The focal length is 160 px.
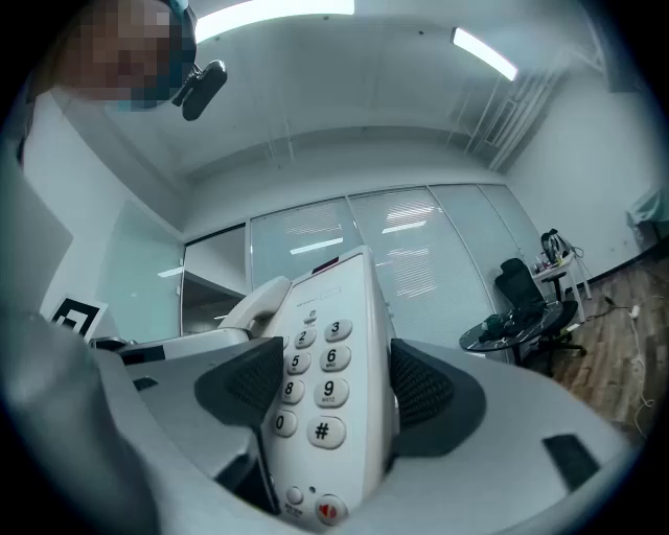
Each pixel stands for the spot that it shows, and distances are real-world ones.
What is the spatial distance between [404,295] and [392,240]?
1.667 ft

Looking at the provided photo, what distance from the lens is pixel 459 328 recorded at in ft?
3.530

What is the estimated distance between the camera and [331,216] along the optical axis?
151.7 centimetres

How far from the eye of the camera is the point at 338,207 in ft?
5.127

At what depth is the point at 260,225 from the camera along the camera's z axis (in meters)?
1.500

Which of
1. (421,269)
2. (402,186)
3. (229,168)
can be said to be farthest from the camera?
(229,168)

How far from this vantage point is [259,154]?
1.832 metres

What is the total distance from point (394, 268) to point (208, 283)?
2653 mm

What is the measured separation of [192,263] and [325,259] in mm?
1999

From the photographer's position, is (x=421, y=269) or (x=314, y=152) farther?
(x=314, y=152)

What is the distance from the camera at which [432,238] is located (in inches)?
55.38

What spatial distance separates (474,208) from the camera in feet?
5.170

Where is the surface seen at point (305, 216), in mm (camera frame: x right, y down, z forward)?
(-304, -472, 1521)

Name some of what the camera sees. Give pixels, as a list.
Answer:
- number keys (333, 359)

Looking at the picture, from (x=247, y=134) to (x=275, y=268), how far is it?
5.484 feet

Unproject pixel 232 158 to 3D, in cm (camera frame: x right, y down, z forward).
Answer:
(-146.9, -150.1, 174.7)

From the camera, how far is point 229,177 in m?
1.834

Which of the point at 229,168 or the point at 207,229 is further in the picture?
the point at 229,168
